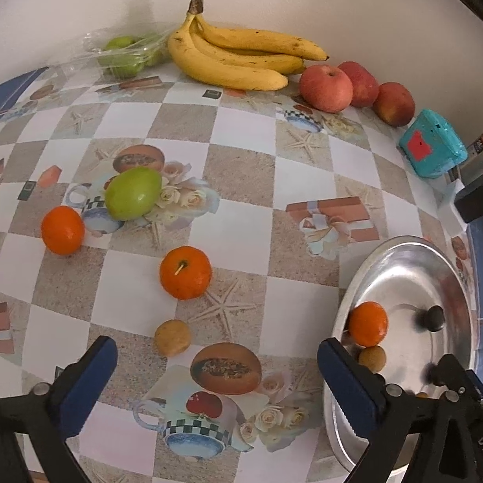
**Question:** Does the green fruit at (133, 191) fall inside the right half of the frame?
**Answer:** No

**Question:** Once the picture is rotated 180 degrees, which would have the smaller top-origin y pixel value, the green fruit at (133, 191) or the tangerine at (186, 267)?
**Answer:** The tangerine

